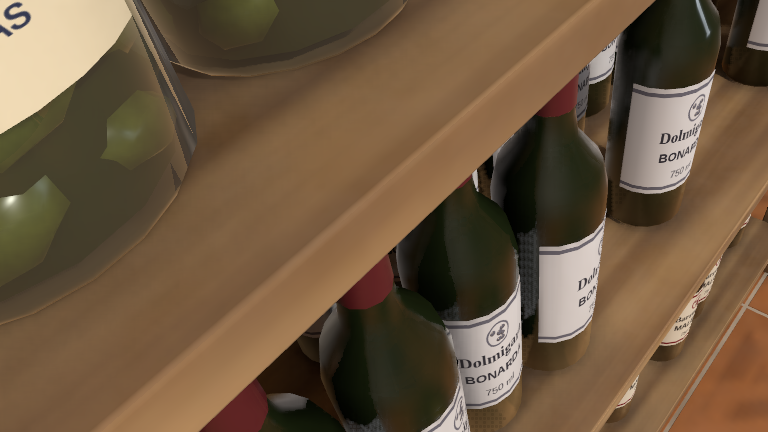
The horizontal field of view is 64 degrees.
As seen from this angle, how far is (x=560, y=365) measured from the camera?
1.637 feet

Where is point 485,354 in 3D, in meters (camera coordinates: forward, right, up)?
(0.394, 0.066, -0.089)

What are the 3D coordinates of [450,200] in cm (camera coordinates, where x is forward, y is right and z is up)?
(32.4, 3.5, 0.8)

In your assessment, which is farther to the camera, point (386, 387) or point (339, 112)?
point (386, 387)

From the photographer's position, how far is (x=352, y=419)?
319 millimetres

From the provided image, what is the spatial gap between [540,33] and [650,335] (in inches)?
16.44

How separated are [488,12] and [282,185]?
0.087 m

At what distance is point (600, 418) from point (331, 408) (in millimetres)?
218

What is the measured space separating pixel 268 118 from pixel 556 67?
0.276 feet

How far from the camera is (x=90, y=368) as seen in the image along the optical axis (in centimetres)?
11.9

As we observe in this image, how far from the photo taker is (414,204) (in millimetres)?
153

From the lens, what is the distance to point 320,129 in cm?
15.9

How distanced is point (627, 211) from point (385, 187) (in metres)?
0.500

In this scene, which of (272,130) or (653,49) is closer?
(272,130)

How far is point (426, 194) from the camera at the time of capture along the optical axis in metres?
0.155

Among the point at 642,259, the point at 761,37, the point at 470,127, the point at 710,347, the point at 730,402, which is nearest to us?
the point at 470,127

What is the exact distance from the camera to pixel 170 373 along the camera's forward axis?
116mm

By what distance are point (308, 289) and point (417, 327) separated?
0.570 ft

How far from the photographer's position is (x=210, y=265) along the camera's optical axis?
0.132m

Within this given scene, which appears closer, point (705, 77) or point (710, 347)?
point (705, 77)

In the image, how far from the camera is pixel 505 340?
395 mm

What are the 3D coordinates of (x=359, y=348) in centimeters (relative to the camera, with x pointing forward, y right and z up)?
(29.4, -1.2, -6.4)

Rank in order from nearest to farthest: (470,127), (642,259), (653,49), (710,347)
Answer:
1. (470,127)
2. (653,49)
3. (642,259)
4. (710,347)
